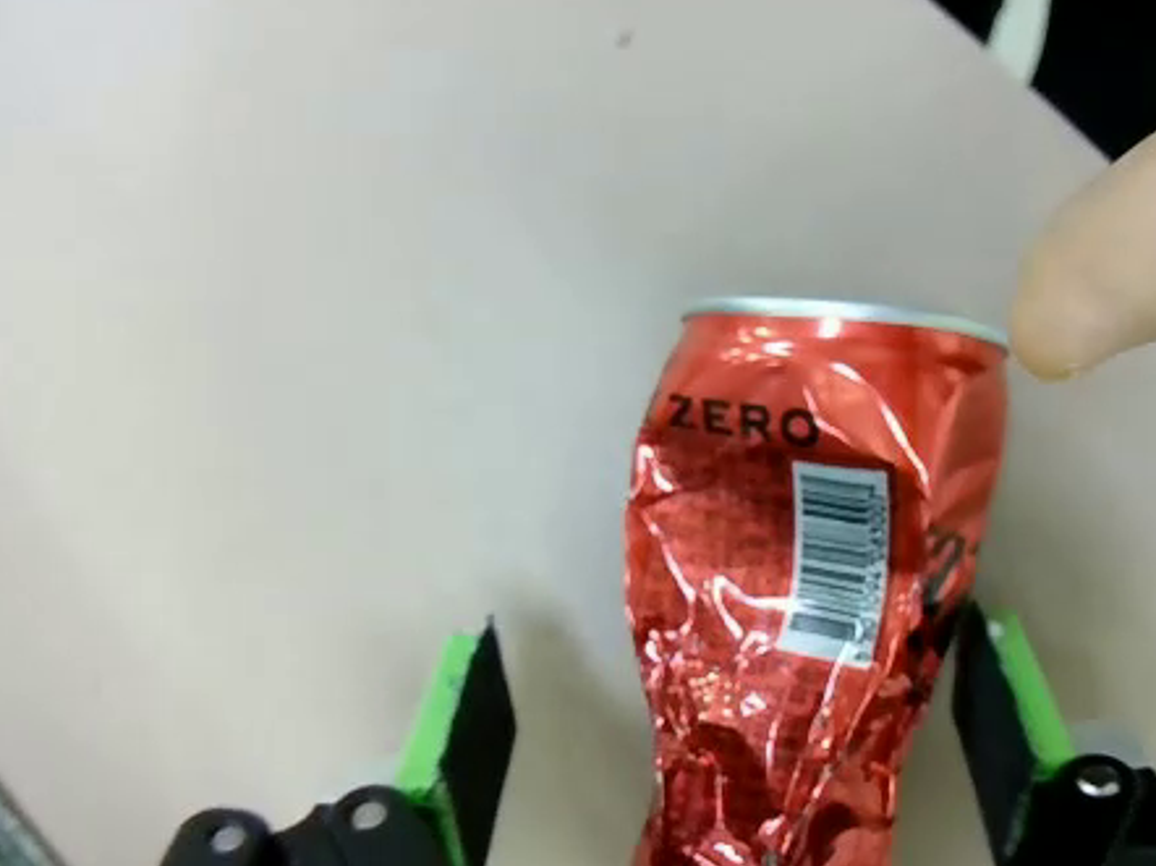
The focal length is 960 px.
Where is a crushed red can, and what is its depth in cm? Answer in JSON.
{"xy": [819, 448], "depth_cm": 11.9}
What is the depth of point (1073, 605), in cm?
15.9
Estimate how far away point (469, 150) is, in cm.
17.5
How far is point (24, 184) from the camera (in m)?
0.188
